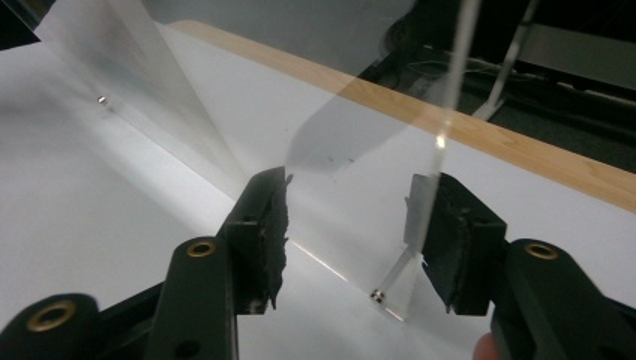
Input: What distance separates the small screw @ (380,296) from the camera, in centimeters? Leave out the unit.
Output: 18.1
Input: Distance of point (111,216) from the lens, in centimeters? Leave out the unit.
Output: 21.9
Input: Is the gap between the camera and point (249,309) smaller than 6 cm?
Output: no
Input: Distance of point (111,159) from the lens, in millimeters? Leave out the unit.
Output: 262
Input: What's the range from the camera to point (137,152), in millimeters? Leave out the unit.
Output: 270
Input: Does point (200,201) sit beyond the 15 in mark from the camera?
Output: no
